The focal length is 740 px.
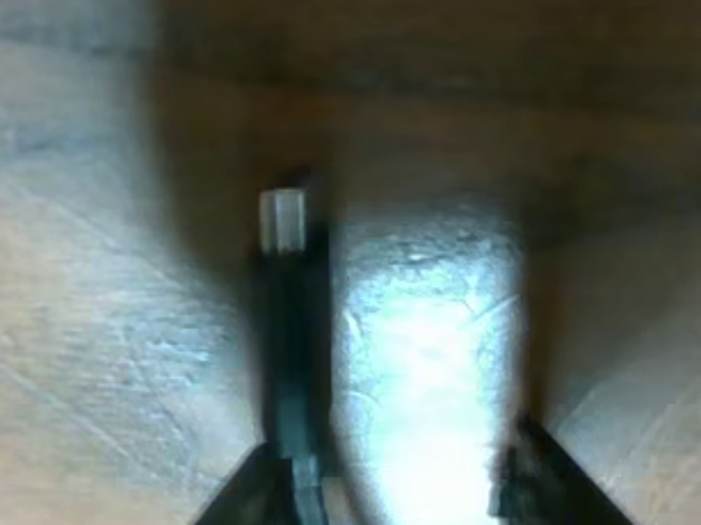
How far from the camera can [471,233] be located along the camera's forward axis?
7.6 cm

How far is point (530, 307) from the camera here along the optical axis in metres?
0.082

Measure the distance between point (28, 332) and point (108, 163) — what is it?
2.7 centimetres

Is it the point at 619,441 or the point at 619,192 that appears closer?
the point at 619,192

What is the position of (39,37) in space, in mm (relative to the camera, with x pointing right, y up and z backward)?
(-28, 20, -66)

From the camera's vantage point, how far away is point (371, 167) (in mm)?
73

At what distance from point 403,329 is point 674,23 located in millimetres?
42

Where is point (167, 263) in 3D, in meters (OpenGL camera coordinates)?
(-0.020, 0.000, -0.081)

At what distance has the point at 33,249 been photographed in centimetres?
8.1

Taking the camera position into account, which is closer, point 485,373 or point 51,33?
point 51,33

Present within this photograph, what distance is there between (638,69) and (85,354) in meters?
0.069

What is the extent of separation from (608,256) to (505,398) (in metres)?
0.023

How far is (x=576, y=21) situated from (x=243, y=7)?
2.9cm

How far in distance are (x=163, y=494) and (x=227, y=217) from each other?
0.047 metres

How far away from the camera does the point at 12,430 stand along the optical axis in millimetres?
99

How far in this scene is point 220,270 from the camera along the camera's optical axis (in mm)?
81

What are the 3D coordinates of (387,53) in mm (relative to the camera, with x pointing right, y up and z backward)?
(3, 19, -66)

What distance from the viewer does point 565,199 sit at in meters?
0.073

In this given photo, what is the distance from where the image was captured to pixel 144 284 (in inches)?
3.26

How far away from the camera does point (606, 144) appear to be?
7.0 centimetres

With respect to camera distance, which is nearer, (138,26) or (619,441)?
(138,26)
